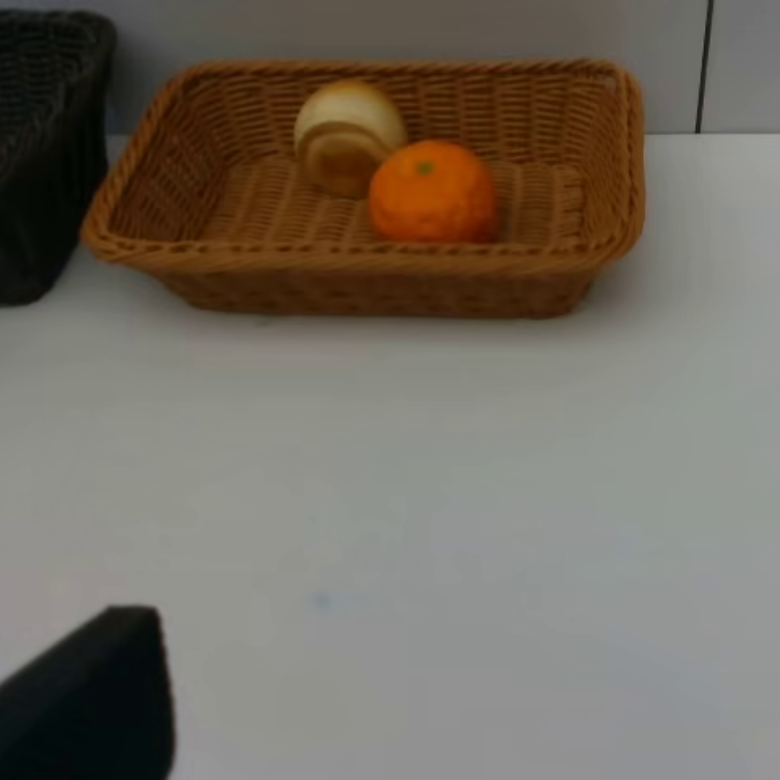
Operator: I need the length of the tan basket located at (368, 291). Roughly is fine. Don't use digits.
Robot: Twenty-nine centimetres
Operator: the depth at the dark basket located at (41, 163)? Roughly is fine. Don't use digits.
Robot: Fifty-three centimetres
